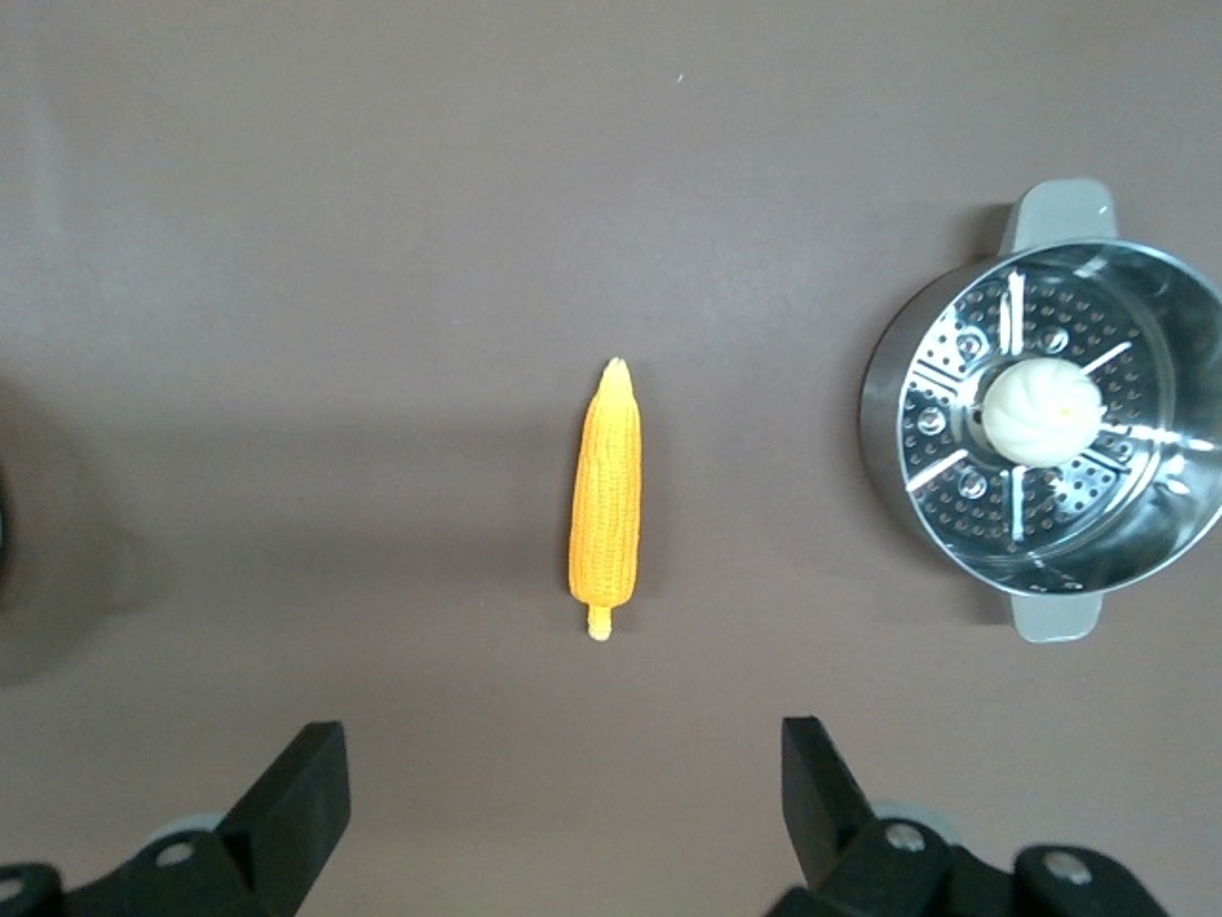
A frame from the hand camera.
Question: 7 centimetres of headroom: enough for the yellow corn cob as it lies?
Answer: Yes

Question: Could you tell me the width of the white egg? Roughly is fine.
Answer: 8 centimetres

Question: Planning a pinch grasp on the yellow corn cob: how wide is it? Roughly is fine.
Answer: 5 centimetres

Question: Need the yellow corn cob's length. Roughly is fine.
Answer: 21 centimetres

